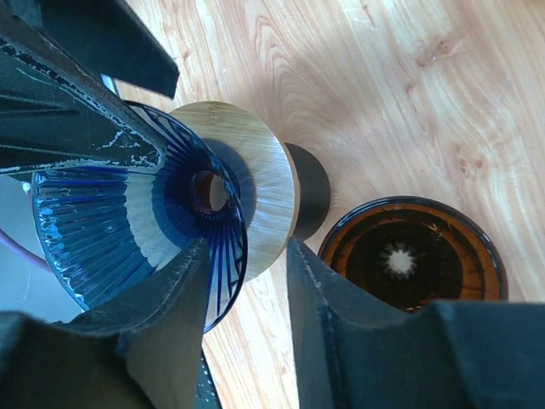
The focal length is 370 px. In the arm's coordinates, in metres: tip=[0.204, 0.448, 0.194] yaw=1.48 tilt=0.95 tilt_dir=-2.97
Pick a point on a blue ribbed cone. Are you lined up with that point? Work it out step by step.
Blue ribbed cone: at (120, 217)
Where the gripper would land, going straight down: (259, 240)
Gap right in the image ~ -0.073 m
Gap up in the image ~ 0.011 m
Image right, in the arm's axes = (cos(yaw), sin(yaw)) = (cos(1.48), sin(1.48)) = (0.091, 0.996)
Image up, in the arm's axes = (-sin(yaw), cos(yaw)) = (-0.996, 0.091)
Move = gap right * image right + gap up * image up = -0.073 * (0.091, 0.996) + 0.011 * (-0.996, 0.091) = (-0.018, -0.072) m
New position = tip + move = (0.204, 0.448) + (-0.018, -0.072) = (0.186, 0.376) m
Length of the move = sqrt((-0.018)**2 + (-0.072)**2) = 0.074 m
Lined up (within 0.02 m)? 0.074 >= 0.02, so no
